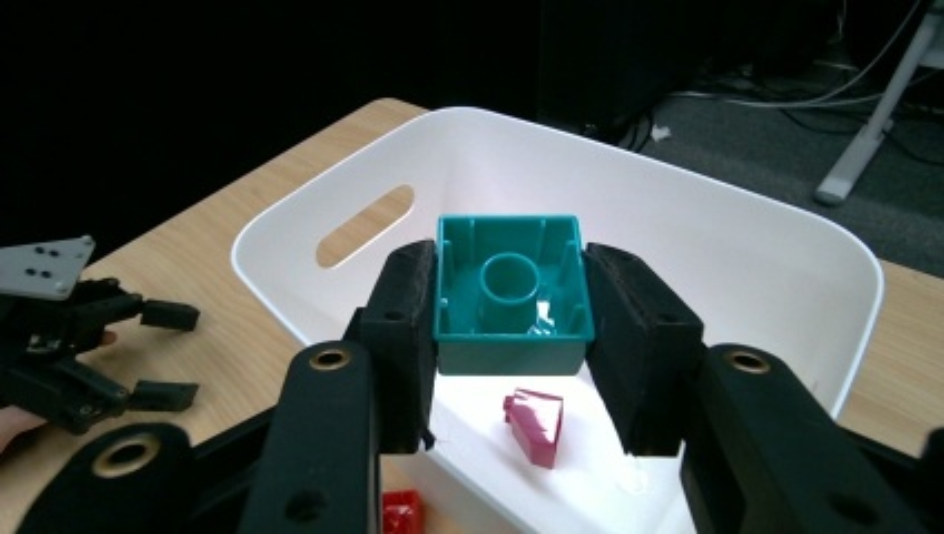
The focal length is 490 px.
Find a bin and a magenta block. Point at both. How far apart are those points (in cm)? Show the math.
Bin: at (669, 167), depth ≈ 24.5 cm
Magenta block: at (535, 428), depth ≈ 27.6 cm
Difference in the image plane ≈ 15.6 cm
Depth difference = 27.6 − 24.5 = 3.1 cm
Straight-line distance = √(difference in the image plane² + depth difference²) = √(15.6² + 3.1²) = 15.9 cm
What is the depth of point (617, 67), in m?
1.506
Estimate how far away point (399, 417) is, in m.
0.079
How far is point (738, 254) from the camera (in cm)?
24.2
